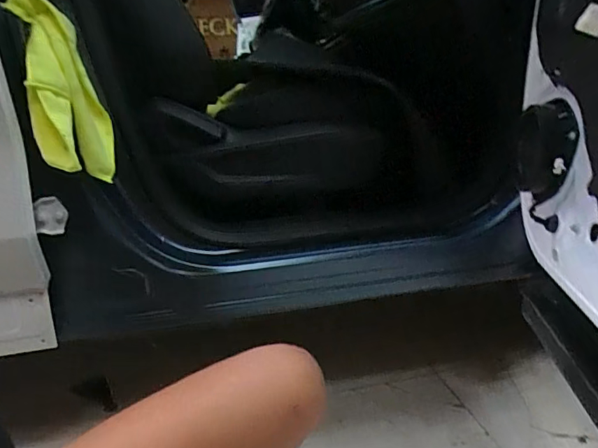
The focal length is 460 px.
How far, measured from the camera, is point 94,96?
0.799 m

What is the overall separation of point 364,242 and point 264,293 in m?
0.237

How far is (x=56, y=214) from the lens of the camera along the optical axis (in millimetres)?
789

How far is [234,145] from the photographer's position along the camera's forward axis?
1.049 m

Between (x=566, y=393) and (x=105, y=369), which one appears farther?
(x=105, y=369)

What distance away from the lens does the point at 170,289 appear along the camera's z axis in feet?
2.925

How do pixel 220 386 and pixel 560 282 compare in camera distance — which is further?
pixel 560 282

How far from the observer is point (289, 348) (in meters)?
0.538

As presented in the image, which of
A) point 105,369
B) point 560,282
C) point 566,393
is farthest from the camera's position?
point 105,369

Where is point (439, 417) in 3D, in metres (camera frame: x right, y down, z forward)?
(0.324, 0.447, 1.074)

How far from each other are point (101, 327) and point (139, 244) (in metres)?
0.217

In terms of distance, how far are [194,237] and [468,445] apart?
73.0cm

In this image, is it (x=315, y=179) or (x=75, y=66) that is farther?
(x=315, y=179)

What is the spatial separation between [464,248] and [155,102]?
29.23 inches

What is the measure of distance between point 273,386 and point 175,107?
0.692 meters

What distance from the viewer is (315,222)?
1029 millimetres

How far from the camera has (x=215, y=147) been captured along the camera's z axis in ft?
3.397

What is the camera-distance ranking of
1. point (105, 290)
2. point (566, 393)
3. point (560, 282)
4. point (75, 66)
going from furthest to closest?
1. point (566, 393)
2. point (105, 290)
3. point (75, 66)
4. point (560, 282)

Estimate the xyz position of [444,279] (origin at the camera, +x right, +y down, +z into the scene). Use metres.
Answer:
(0.327, 0.124, 1.044)

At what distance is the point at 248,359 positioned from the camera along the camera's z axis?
52.4 cm

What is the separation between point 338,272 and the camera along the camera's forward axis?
0.956 metres

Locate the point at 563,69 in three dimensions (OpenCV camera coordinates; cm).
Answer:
(38.9, -22.8, 68.1)

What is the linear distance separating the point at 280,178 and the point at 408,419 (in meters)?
0.635
